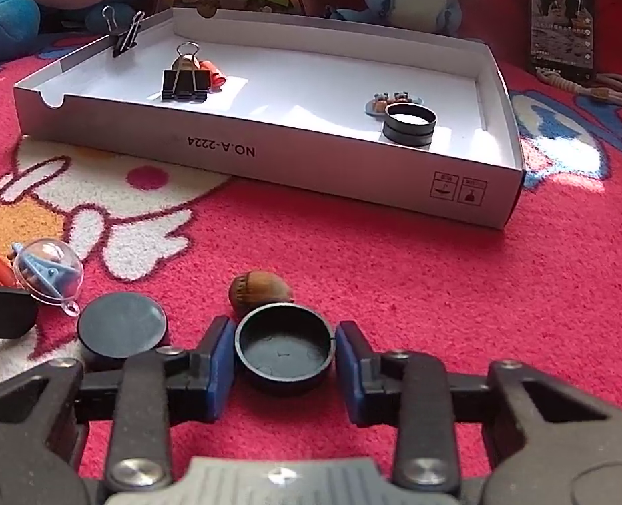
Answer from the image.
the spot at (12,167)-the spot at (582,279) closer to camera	spot at (582,279)
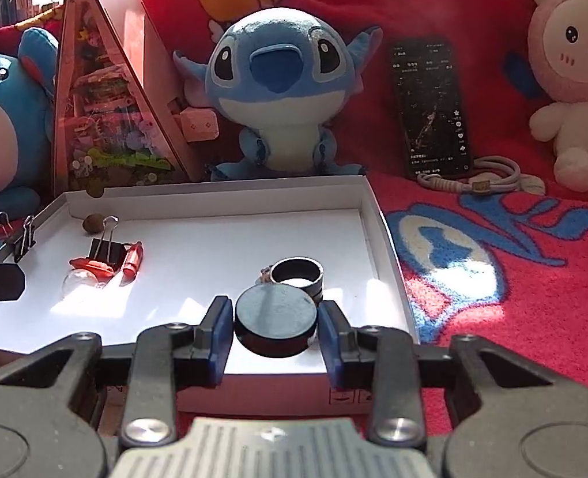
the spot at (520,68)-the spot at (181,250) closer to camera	spot at (181,250)
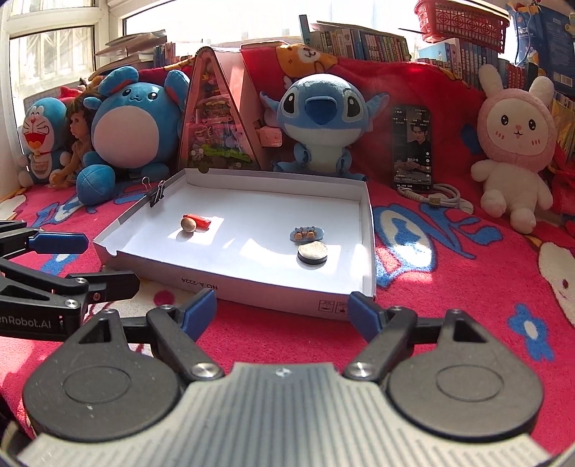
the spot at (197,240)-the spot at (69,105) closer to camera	spot at (197,240)
